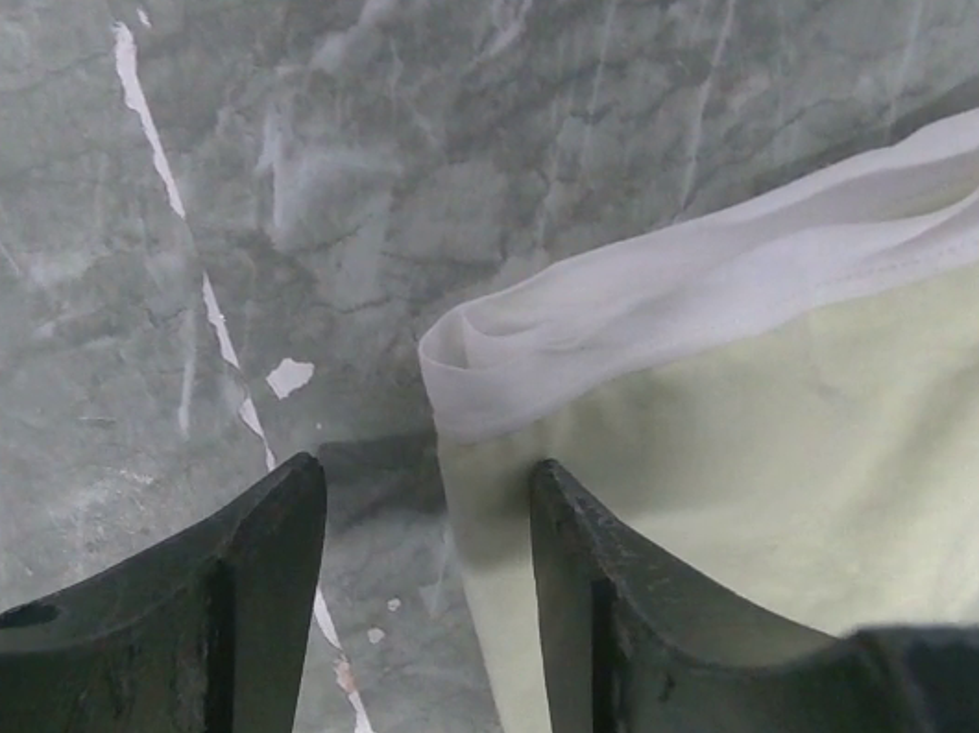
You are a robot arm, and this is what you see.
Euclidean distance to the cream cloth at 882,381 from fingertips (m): 0.086
